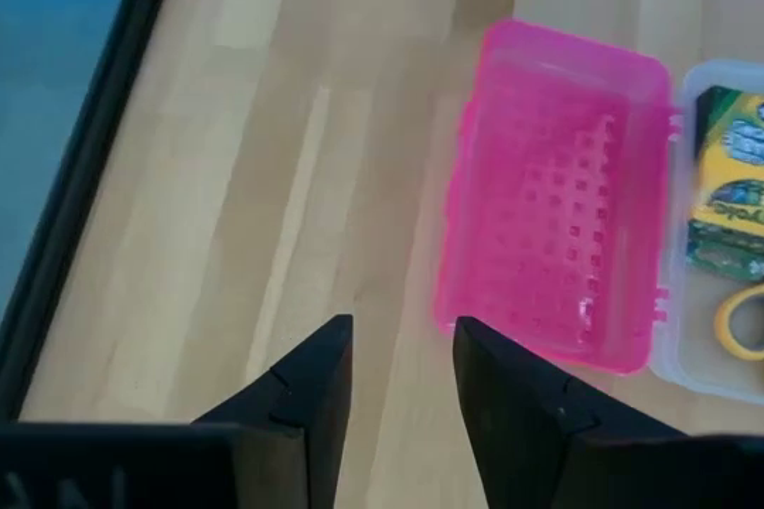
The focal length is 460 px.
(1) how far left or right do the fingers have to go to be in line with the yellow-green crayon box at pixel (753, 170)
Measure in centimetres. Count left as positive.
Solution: -23.4
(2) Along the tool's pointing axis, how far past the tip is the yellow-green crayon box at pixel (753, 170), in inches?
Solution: 7.5
